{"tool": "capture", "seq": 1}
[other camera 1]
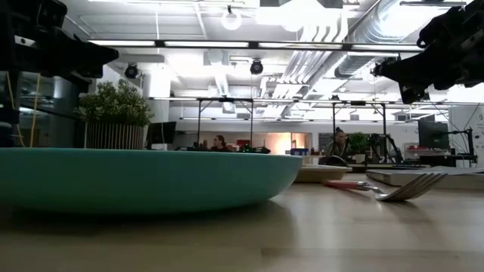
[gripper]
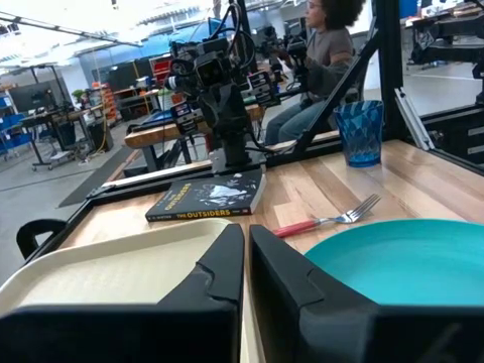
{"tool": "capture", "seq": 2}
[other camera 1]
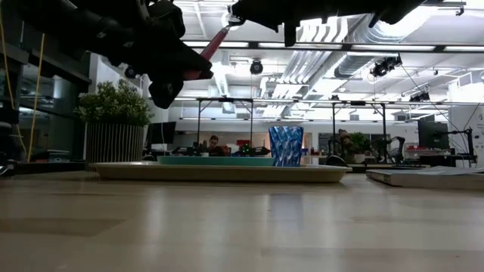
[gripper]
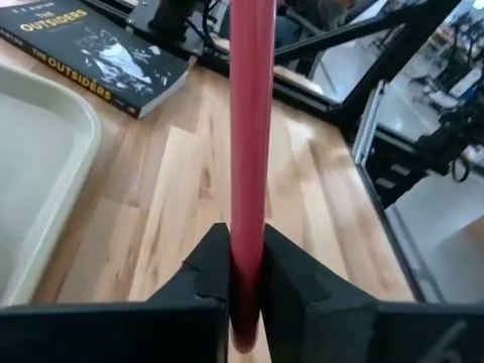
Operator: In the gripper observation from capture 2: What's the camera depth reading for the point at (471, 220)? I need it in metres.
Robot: 3.016
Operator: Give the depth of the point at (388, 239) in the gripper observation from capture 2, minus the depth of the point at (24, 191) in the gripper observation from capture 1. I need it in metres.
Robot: -4.027
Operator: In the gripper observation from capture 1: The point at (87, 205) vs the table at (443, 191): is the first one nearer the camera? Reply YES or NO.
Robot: NO
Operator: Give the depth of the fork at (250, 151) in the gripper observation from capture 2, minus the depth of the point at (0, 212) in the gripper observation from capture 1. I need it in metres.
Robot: -3.705
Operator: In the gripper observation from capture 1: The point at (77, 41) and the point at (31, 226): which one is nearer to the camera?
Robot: point at (31, 226)
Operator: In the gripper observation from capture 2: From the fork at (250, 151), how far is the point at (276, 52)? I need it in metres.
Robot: 0.537
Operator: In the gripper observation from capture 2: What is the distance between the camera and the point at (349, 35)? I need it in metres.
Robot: 0.538
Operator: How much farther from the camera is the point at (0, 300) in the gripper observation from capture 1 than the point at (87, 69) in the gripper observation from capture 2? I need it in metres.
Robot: 0.067
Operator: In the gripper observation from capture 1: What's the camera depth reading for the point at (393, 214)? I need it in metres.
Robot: 0.468
